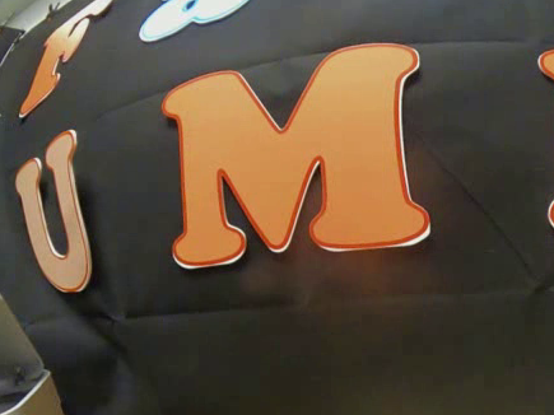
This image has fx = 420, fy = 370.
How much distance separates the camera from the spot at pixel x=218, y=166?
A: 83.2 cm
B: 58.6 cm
B
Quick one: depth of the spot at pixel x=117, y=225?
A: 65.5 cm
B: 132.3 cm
A
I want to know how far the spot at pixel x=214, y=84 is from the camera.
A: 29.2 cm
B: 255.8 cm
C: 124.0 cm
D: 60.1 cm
D
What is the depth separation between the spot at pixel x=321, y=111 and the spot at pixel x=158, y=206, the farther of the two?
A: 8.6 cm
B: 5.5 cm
A
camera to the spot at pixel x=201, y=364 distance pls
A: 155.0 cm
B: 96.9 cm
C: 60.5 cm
C
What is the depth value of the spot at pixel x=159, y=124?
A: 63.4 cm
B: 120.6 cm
A
